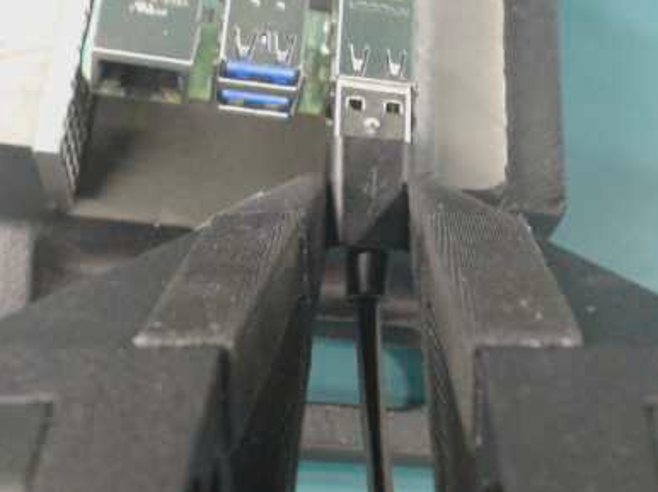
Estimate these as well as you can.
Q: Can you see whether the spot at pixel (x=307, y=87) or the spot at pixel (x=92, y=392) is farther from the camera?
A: spot at pixel (x=307, y=87)
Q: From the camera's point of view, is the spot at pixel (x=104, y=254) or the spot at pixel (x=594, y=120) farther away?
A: spot at pixel (x=594, y=120)
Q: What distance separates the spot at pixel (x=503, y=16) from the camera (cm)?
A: 19.2
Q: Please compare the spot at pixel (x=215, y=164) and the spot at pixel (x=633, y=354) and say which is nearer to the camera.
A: spot at pixel (x=633, y=354)
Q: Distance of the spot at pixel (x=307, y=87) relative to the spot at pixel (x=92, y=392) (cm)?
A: 9.9
